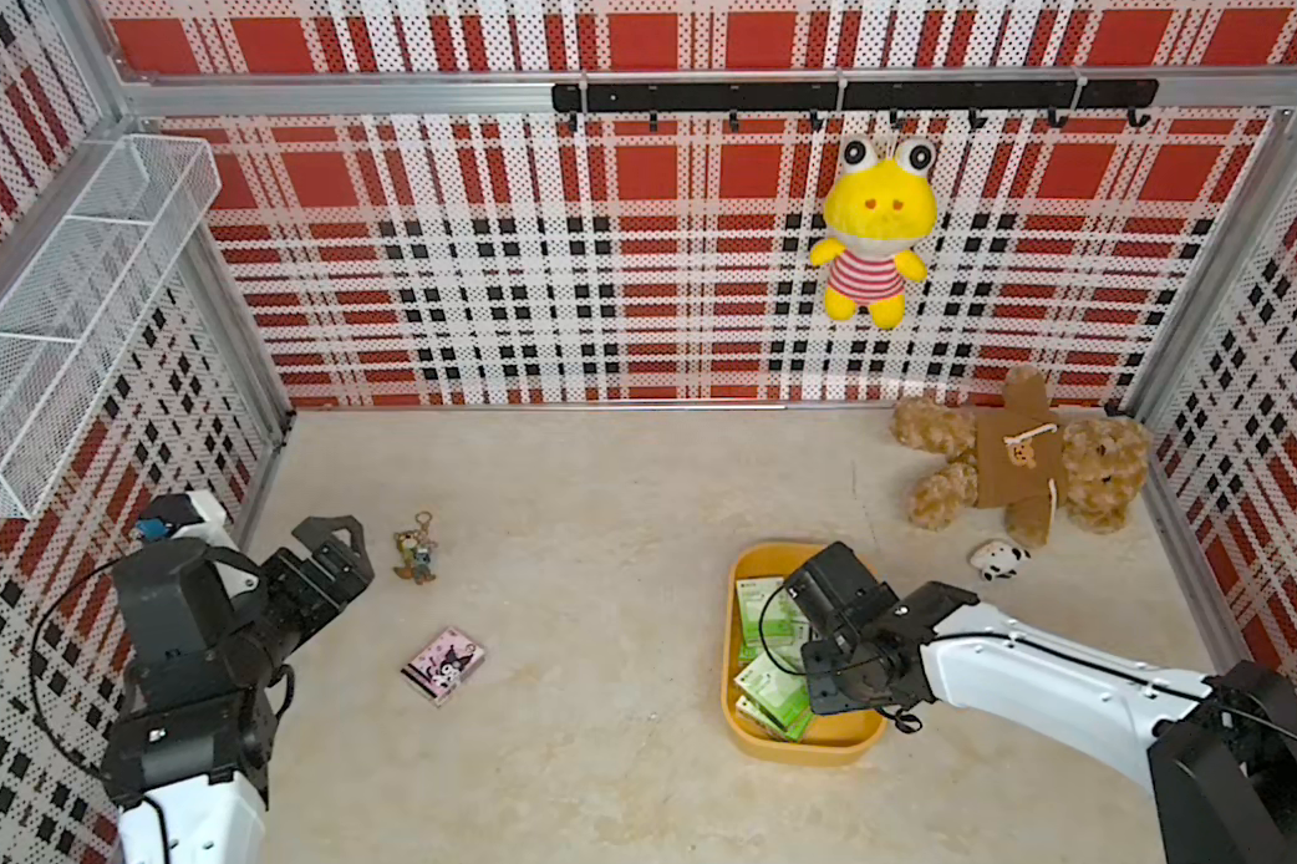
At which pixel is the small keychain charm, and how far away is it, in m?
(417, 560), 1.070 m
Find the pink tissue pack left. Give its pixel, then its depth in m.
(449, 659), 0.971 m
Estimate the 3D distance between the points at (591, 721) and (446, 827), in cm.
17.4
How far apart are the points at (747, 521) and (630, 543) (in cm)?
14.8
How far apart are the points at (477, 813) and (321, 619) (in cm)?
31.4
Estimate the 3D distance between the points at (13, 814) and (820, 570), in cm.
71.8
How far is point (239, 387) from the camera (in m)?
1.191
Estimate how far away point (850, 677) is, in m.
0.746
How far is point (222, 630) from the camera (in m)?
0.583
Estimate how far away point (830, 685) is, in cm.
82.5
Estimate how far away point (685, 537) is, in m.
1.110
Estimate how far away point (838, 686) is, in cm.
81.0
